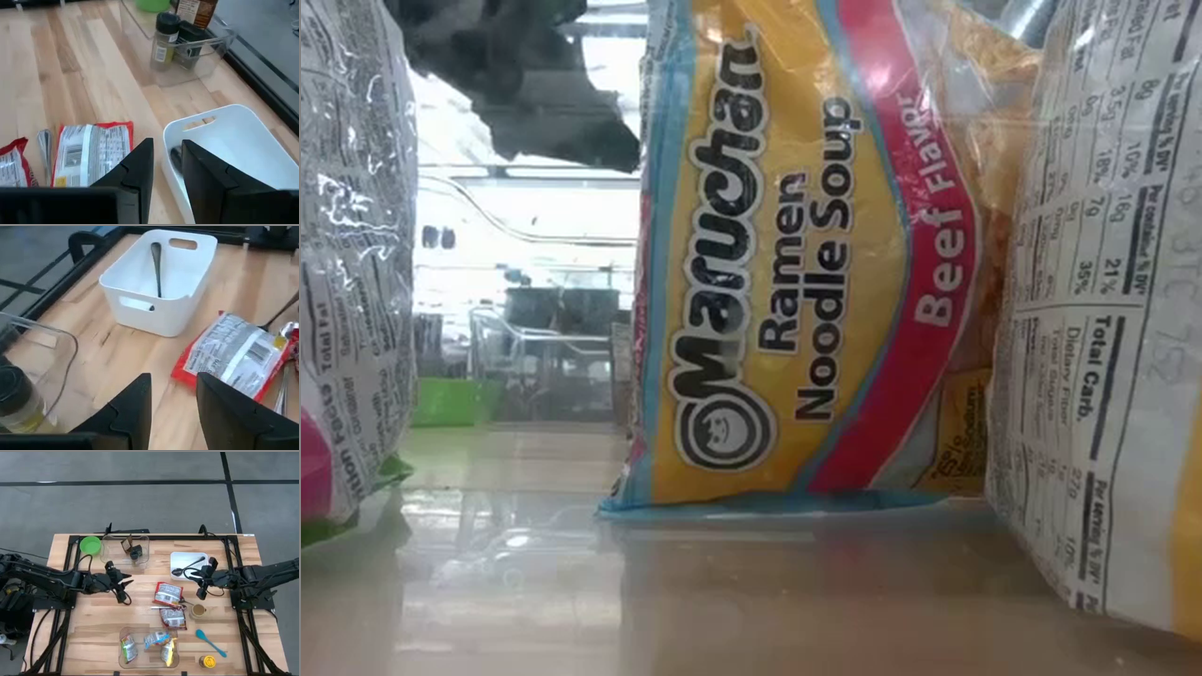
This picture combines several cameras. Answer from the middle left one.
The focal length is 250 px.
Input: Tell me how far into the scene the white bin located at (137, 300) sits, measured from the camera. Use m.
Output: Estimated at 0.373 m.
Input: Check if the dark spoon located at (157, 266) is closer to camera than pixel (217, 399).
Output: no
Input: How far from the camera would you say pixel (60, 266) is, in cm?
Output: Around 236.4 cm.
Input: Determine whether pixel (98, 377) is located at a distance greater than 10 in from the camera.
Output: yes
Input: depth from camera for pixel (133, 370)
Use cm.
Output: 35.5 cm, roughly.
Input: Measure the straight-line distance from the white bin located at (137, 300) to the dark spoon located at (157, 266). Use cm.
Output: About 12.8 cm, straight-line.
